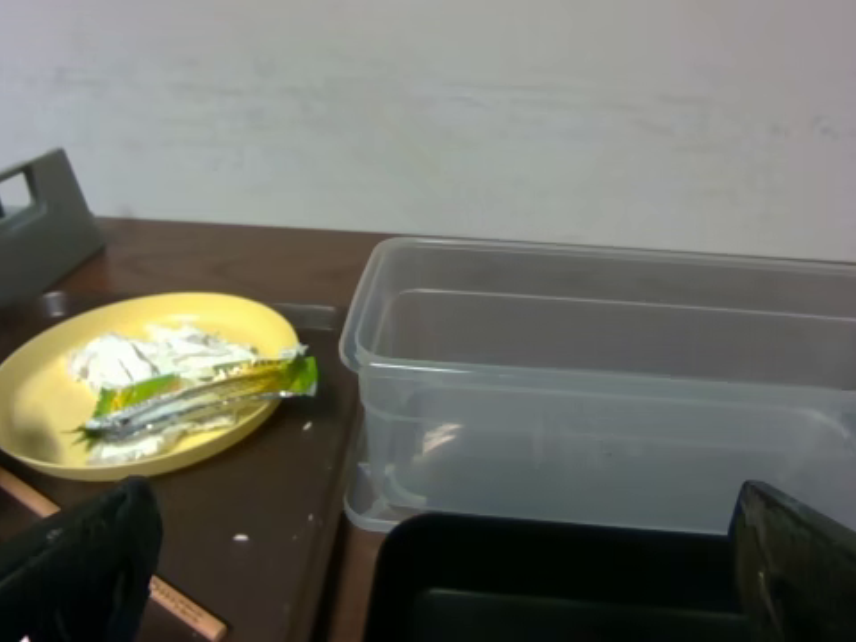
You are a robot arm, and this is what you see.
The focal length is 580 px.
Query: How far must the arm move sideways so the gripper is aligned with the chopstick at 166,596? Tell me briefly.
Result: Should be 12.0cm to the left.
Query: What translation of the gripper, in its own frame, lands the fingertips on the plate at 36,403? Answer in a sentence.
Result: The gripper should go 24.8cm to the left, 12.4cm down and 22.6cm forward.
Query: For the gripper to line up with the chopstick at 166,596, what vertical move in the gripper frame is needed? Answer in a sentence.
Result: Go 14.5cm down.
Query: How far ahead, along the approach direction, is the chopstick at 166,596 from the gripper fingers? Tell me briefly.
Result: Approx. 10.7cm.
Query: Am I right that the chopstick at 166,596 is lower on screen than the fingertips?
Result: Yes.
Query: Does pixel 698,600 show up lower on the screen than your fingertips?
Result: Yes.
